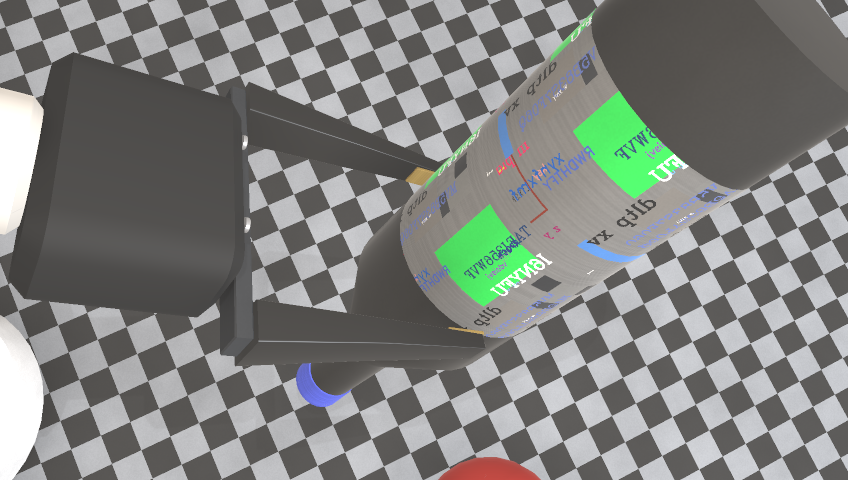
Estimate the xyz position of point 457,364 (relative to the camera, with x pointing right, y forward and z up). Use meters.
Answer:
(0.015, 0.289, -0.055)

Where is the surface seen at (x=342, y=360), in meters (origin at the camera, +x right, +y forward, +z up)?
(-0.028, 0.229, -0.042)

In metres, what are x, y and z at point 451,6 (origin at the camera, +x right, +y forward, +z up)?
(0.019, 0.460, 0.164)

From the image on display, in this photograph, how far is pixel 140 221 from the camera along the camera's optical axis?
0.596 feet

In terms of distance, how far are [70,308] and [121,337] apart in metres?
0.04

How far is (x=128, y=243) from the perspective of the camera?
179 millimetres

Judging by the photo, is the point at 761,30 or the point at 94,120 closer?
the point at 761,30

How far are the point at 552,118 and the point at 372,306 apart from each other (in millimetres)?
118

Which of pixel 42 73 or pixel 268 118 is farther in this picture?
pixel 42 73

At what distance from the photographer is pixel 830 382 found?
17.10 inches

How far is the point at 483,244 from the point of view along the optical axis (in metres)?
0.23

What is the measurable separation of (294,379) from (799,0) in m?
0.32

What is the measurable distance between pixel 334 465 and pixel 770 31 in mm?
332

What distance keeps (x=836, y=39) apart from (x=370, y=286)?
18.7cm

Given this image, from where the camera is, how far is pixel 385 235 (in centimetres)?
28.1

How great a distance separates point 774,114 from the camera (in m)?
0.17

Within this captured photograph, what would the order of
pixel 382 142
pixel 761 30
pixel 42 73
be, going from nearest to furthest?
pixel 761 30 < pixel 382 142 < pixel 42 73

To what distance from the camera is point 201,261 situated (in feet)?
0.62

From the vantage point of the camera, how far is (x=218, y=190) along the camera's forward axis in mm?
202

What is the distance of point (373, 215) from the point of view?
1.402 ft

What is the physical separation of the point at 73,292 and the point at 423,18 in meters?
0.33

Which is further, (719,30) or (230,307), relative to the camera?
(230,307)

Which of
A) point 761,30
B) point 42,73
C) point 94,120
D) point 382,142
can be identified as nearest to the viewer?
point 761,30
